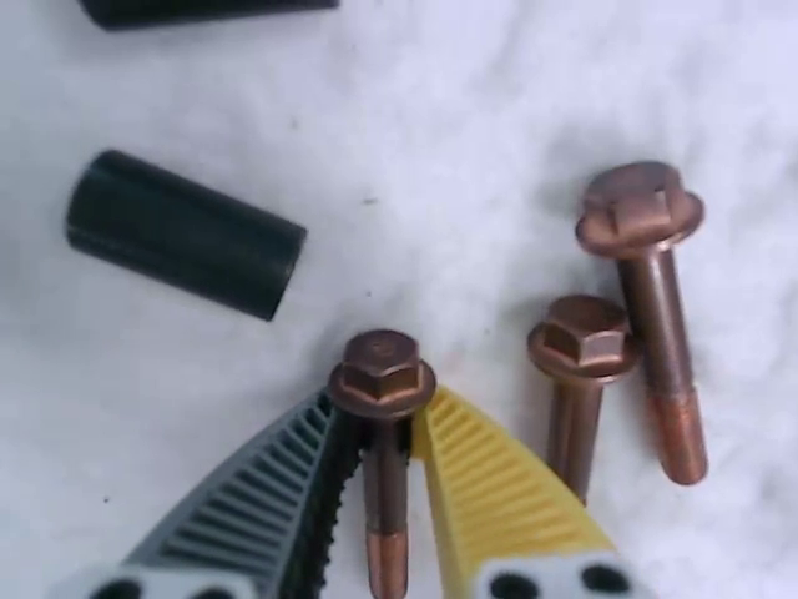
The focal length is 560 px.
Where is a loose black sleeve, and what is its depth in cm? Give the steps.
Position in the image: (185, 236)
Edge pixels: (74, 190), (289, 277)
Size in the image = √((289 - 74)² + (277 - 190)²) = 232 px
Actual size ≈ 4.2 cm
Depth = focal length × actual size / size in the image = 560 × 4.2 / 232 = 10.1 cm
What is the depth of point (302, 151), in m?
0.111
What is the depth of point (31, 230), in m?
0.113
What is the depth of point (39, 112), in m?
0.104
